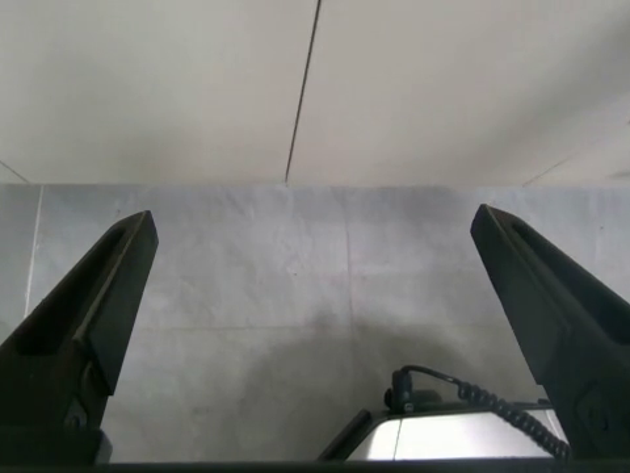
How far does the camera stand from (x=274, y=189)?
2.485ft

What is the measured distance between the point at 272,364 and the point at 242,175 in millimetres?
310

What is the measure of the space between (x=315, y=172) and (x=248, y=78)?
0.759ft

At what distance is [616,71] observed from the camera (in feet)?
1.349

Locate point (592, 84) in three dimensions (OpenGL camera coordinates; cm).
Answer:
(26.4, 14.5, -43.0)

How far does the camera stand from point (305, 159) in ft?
1.818

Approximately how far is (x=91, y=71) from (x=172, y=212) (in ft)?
1.222

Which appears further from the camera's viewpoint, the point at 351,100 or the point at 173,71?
the point at 351,100

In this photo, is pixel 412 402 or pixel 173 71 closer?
pixel 173 71

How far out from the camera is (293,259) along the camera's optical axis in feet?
2.399

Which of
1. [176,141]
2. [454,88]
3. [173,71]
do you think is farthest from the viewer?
[176,141]

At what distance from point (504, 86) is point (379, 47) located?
0.469ft

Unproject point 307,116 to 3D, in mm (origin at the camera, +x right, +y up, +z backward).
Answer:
(-9, 126, -453)

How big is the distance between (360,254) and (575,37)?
45.6cm

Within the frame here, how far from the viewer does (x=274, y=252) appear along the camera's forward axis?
2.392 feet

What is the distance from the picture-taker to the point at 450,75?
398mm

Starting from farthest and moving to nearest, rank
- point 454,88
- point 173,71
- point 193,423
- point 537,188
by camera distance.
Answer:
point 537,188 → point 193,423 → point 454,88 → point 173,71

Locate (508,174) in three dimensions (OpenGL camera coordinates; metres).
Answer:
(0.275, 0.089, -0.636)

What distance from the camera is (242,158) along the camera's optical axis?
1.771 ft

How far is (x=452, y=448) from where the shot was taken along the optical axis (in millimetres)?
493

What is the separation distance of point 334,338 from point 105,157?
0.441m

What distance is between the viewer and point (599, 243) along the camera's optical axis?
2.708 ft

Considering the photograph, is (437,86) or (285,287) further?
(285,287)
